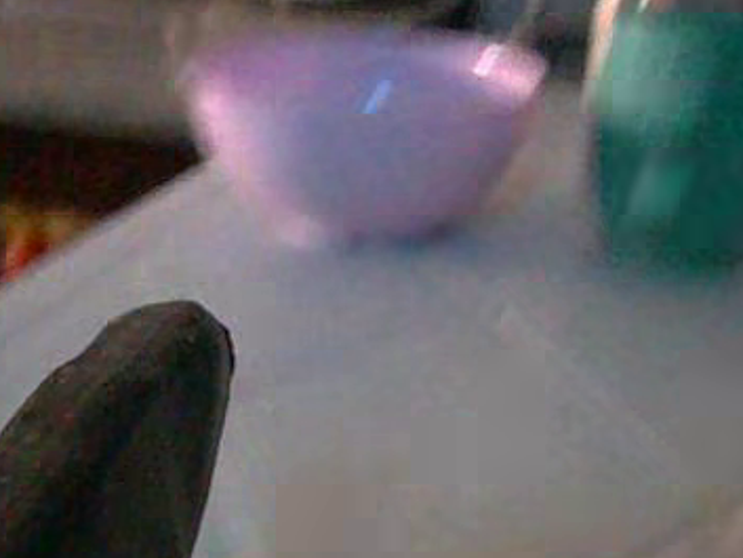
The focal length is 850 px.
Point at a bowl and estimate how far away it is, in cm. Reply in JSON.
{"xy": [323, 169], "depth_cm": 30.3}
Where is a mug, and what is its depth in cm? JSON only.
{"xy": [701, 93], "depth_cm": 27.9}
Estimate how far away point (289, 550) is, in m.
0.186
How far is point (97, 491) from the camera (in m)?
0.066
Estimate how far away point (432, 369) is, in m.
0.259
